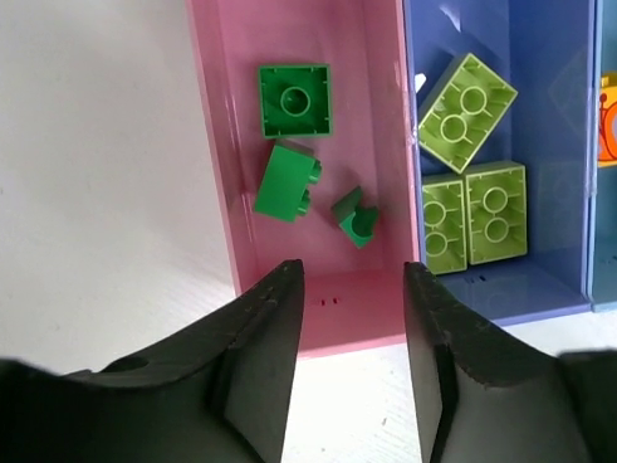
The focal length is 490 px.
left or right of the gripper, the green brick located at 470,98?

right

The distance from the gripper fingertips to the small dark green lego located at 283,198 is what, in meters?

about 0.082 m

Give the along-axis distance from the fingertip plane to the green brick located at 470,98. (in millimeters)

about 113 mm

